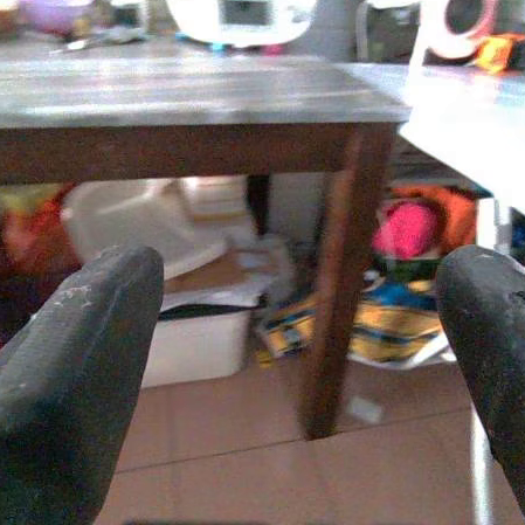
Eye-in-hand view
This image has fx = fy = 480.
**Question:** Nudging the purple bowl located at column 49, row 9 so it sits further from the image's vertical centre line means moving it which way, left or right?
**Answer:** left

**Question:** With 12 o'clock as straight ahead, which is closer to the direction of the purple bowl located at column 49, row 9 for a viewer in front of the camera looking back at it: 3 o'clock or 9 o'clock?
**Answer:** 3 o'clock

